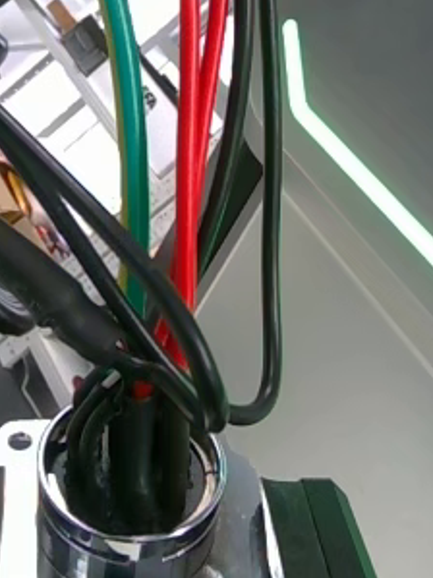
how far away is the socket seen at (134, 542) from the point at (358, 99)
My estimate is 10.2 cm.

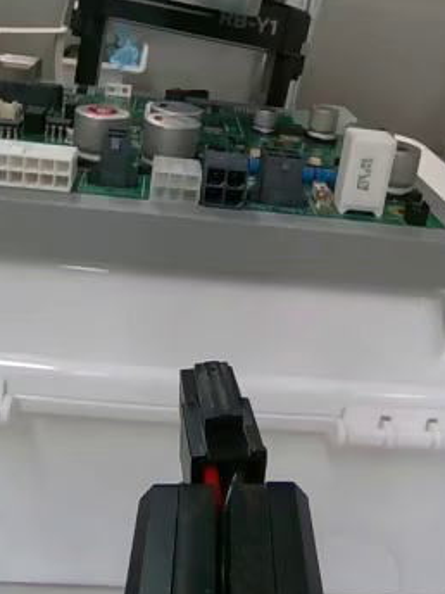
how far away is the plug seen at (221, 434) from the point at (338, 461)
My estimate is 12.2 cm.

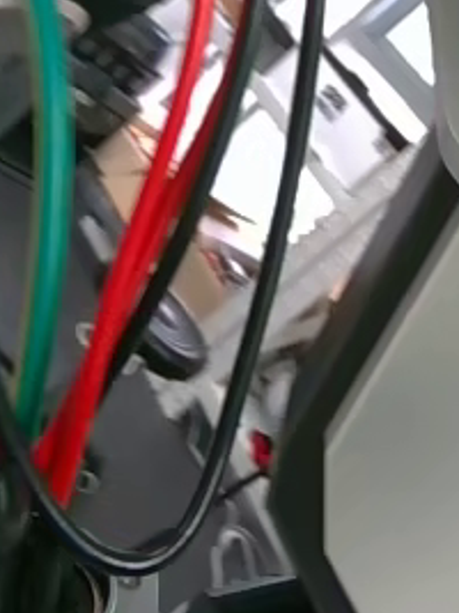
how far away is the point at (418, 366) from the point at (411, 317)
My estimate is 1.1 cm.

